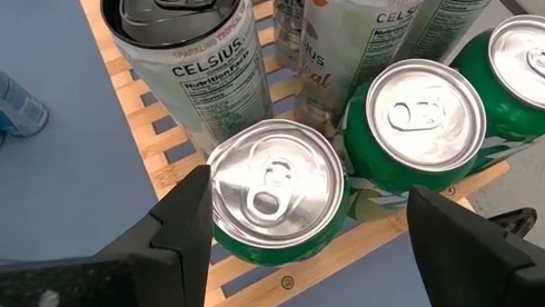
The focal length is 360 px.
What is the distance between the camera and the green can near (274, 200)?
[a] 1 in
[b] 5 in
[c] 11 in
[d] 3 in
b
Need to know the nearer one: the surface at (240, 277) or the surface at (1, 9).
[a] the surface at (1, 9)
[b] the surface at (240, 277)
b
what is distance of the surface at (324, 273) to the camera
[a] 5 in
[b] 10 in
b
